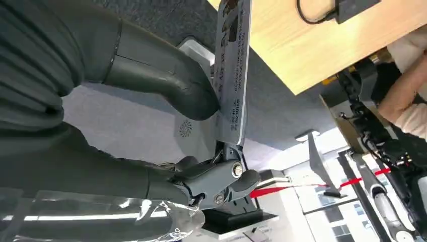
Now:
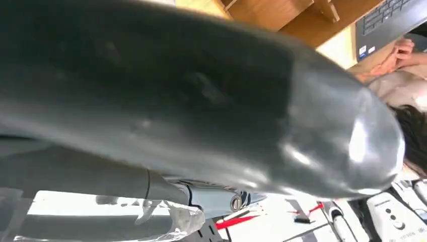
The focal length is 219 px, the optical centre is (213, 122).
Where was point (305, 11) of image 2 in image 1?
out of view
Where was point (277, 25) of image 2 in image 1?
out of view
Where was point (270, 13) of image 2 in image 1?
out of view
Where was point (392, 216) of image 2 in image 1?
out of view
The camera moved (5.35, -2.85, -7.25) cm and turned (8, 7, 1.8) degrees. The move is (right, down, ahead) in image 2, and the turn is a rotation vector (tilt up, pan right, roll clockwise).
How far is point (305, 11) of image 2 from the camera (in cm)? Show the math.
In image 1: out of view, so can't triangulate
Estimated depth ≈ 29.5 cm
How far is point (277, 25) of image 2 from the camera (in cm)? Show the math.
In image 1: out of view, so can't triangulate
Estimated depth ≈ 30.4 cm
